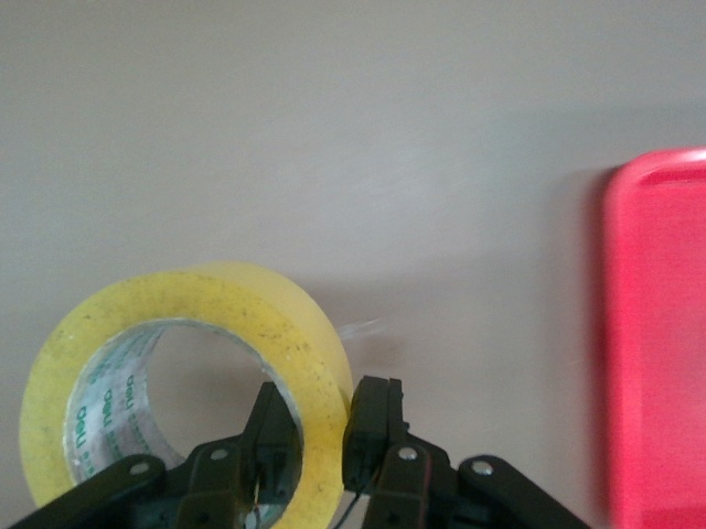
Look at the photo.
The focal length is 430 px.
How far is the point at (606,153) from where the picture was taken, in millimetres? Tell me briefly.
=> The depth is 328 millimeters.
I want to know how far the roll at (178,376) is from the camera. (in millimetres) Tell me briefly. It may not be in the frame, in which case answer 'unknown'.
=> It's 324 millimeters away.
